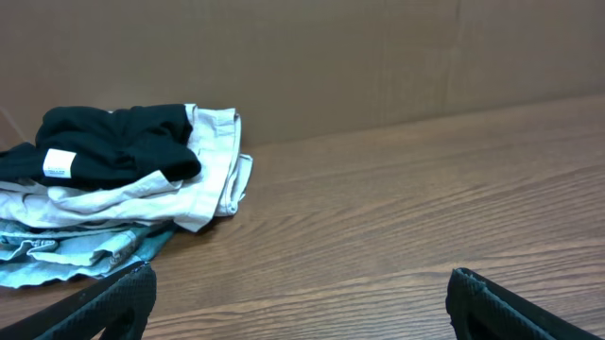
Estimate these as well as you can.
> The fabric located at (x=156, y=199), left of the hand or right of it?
left
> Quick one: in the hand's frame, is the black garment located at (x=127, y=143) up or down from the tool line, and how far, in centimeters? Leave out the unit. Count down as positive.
+7.3
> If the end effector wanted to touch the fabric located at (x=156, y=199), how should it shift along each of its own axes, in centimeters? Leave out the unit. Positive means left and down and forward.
(+16.3, +10.7, +22.0)
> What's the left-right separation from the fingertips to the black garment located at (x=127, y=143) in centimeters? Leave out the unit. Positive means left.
+23.5
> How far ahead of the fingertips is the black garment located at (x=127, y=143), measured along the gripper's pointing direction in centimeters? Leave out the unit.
30.9
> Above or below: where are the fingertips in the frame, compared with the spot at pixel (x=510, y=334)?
above
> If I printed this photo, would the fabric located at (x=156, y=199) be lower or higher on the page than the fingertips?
higher
